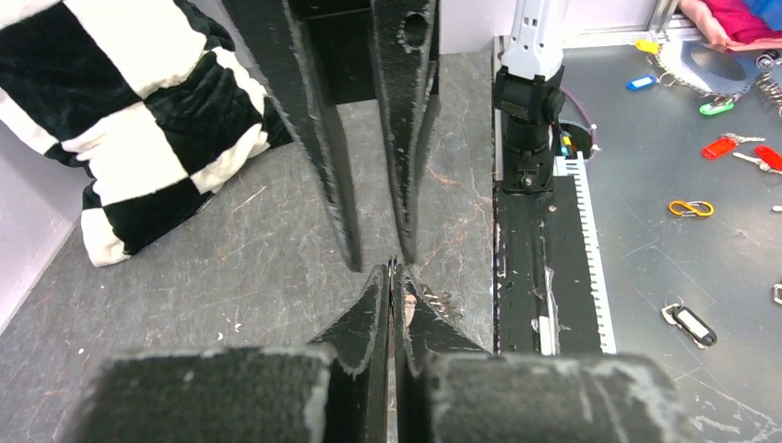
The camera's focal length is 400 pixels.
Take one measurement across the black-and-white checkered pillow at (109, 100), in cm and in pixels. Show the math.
True size ≈ 35.5 cm
Edge pixels: (35, 149), (223, 28)
Size in pixels = √((223 − 35)² + (149 − 28)²) = 224 px
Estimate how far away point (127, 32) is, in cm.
54.0
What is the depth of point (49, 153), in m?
0.584
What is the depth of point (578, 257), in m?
0.504
